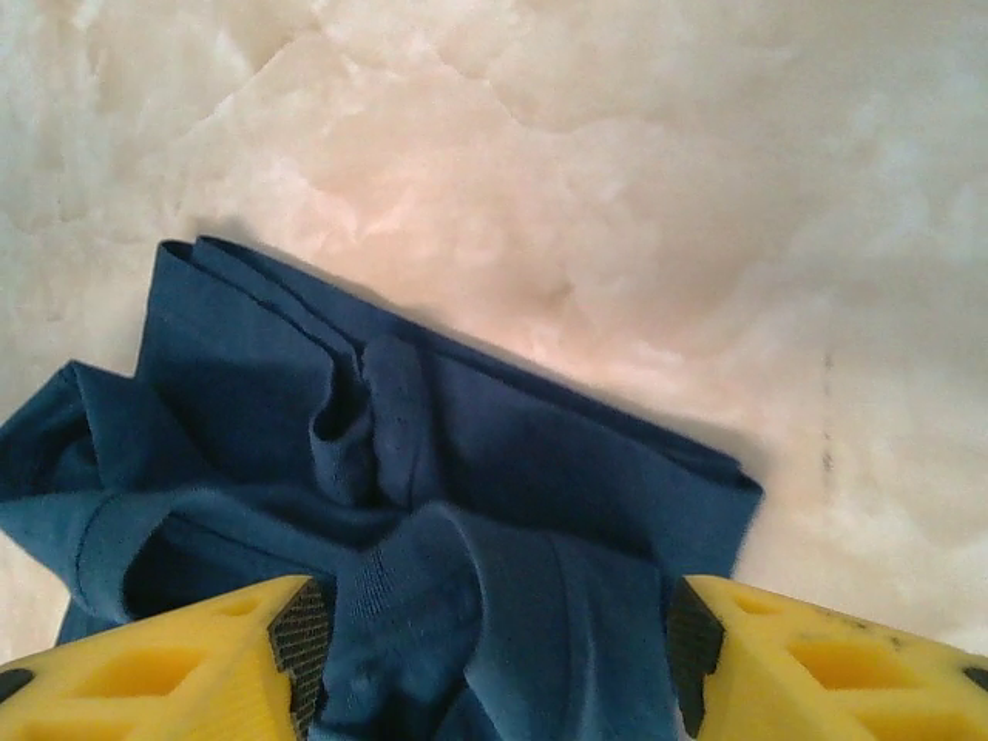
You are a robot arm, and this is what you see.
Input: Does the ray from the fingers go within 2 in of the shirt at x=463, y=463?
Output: yes
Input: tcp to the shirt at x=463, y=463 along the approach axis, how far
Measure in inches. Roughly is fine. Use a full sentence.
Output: In the gripper's forward direction, the gap from the tips to the shirt at x=463, y=463 measures 3 in.
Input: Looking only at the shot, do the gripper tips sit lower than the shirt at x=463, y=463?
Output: Yes.
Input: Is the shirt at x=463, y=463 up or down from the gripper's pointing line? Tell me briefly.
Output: Shift down.
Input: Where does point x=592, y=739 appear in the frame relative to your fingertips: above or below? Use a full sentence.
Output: In the frame, point x=592, y=739 is below the fingertips.
